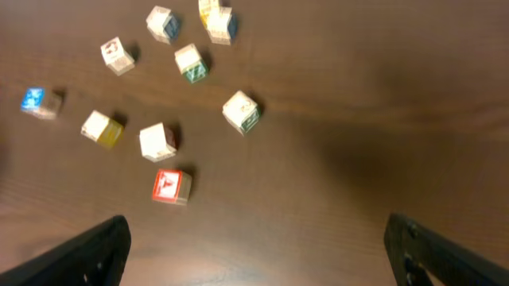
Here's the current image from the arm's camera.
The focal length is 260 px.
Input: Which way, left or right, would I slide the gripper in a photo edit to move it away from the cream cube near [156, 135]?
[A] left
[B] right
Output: [B] right
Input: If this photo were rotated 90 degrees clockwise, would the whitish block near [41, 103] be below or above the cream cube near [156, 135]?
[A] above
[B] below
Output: [A] above
